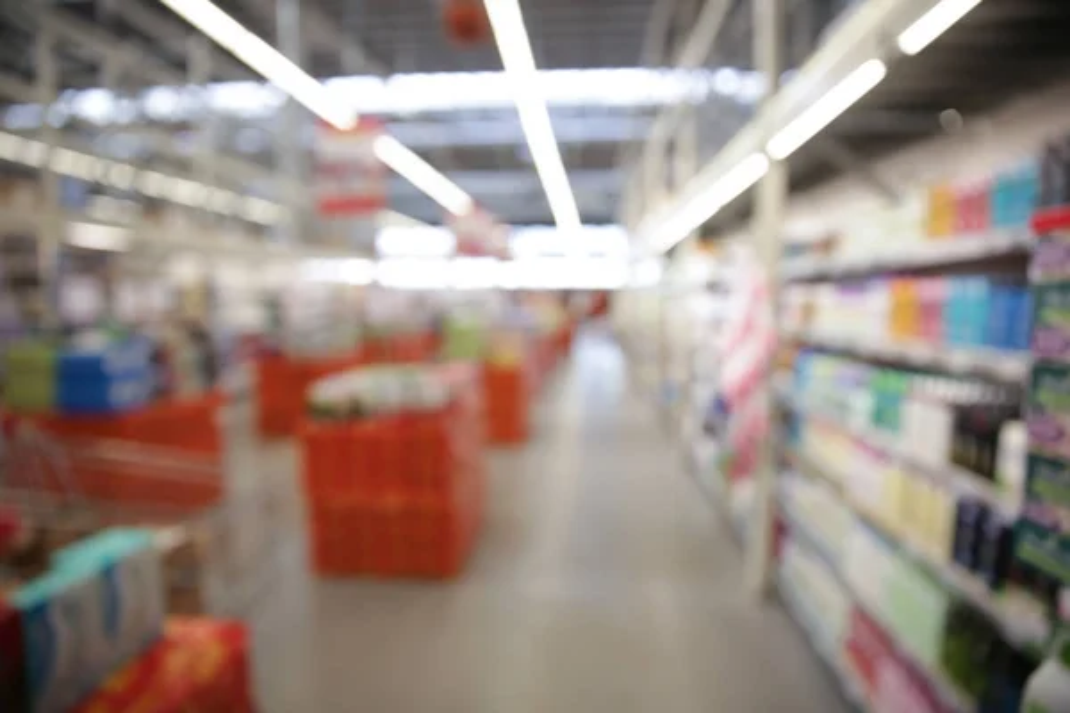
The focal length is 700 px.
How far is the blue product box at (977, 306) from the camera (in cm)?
243.0
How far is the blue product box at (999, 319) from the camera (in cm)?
230.5
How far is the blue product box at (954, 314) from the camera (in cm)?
255.9
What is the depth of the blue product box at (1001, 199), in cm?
231.1
